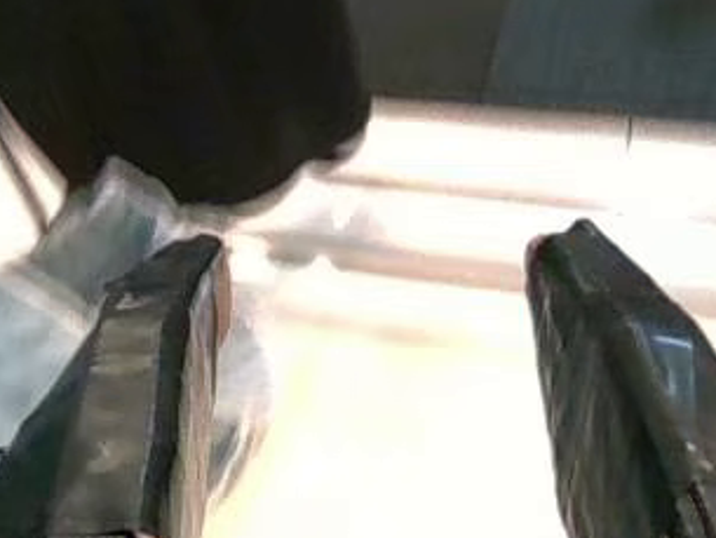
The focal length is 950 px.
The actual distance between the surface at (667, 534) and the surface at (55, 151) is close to 0.763 meters.
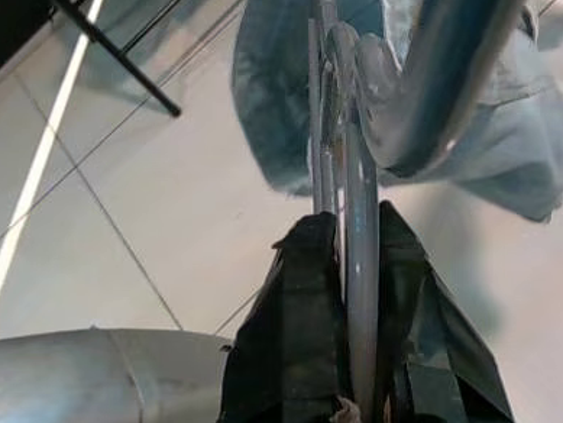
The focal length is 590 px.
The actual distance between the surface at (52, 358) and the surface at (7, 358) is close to 0.023 meters.
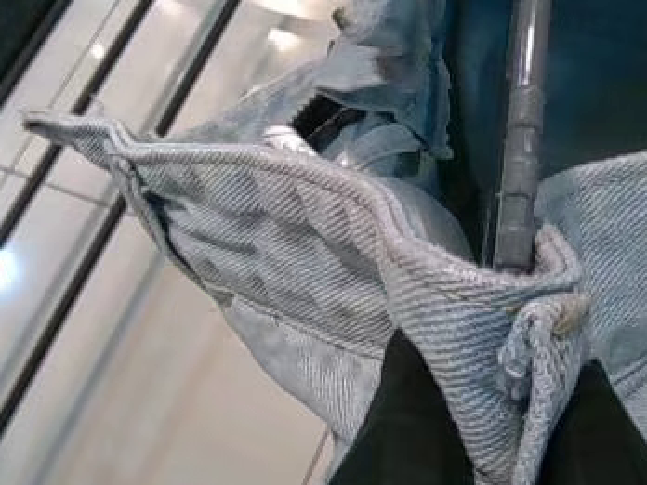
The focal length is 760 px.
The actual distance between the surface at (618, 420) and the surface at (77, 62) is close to 1.088 meters.
